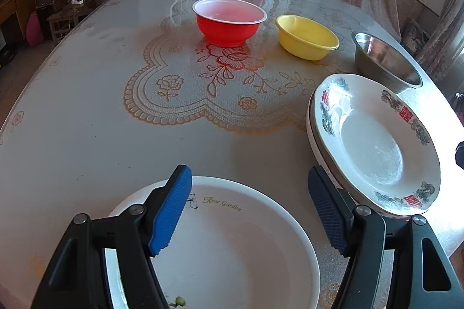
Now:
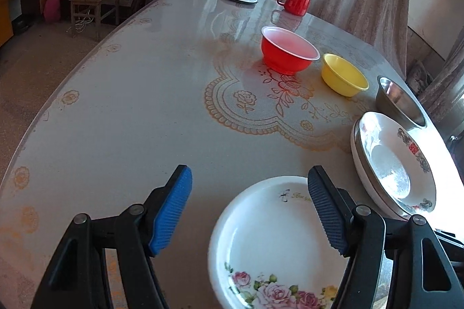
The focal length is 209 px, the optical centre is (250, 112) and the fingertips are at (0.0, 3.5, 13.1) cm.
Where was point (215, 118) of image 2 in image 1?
[131, 113]
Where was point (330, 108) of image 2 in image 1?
[286, 77]
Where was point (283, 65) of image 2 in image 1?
[221, 37]
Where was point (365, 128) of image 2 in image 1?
[327, 95]
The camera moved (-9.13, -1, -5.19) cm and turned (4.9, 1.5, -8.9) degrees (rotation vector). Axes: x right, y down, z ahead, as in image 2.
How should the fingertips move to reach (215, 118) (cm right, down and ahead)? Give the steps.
Same point in image 1: (131, 113)
Lens distortion: too large to triangulate
Depth by eye ≈ 24.7 cm
Right of the camera = (x − centre x) × depth / focal length = (215 − 250) × 24.7 / 209 = -4.1 cm
Down from the camera = (y − centre y) × depth / focal length = (118 − 112) × 24.7 / 209 = 0.7 cm
From the fingertips = (right, down, depth) − fingertips = (-4.1, 0.7, 24.7) − (0.0, 3.5, 13.1) = (-4.1, -2.8, 11.6) cm
Between the fingers? no
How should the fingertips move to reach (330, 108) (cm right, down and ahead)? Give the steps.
Same point in image 1: (286, 77)
Lens distortion: too large to triangulate
Depth by eye ≈ 34.7 cm
Right of the camera ≈ 14.1 cm
Down from the camera ≈ -0.7 cm
From the fingertips = (right, down, depth) − fingertips = (14.1, -0.7, 34.7) − (0.0, 3.5, 13.1) = (14.1, -4.2, 21.6) cm
Between the fingers? no
